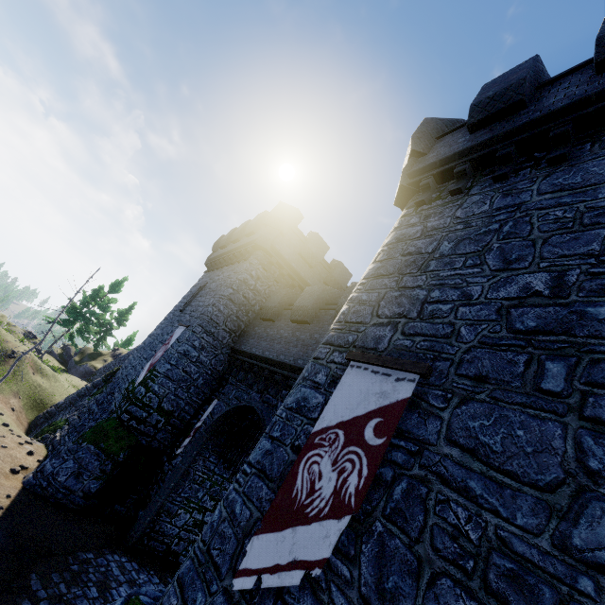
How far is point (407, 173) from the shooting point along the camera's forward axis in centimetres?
929

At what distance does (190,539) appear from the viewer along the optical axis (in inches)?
503

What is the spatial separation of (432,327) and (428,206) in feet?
14.3

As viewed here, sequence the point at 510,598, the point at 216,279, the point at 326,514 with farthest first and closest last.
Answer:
1. the point at 216,279
2. the point at 326,514
3. the point at 510,598

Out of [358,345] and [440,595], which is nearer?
[440,595]

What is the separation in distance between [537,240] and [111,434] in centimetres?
1582

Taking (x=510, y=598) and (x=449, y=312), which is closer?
(x=510, y=598)

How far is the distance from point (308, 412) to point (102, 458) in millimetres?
11356

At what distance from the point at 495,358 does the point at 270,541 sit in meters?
4.13

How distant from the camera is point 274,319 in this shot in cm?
1505

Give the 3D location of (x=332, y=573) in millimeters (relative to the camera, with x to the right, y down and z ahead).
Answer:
(361, 3286, 3670)

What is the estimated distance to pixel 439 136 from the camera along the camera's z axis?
378 inches

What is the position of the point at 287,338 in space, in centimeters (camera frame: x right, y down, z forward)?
(-63, 157, 1306)

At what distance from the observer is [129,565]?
34.8 ft

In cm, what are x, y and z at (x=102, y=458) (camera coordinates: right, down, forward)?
(-815, 638, 1234)

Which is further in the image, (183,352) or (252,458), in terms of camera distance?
(183,352)

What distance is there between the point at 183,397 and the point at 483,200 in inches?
581

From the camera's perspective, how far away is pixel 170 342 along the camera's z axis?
647 inches

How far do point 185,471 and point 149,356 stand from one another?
7658mm

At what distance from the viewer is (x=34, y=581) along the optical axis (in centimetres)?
786

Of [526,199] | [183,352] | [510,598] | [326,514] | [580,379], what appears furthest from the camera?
[183,352]

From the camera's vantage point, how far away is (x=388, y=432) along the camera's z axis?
4336 mm

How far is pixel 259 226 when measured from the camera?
19609 mm
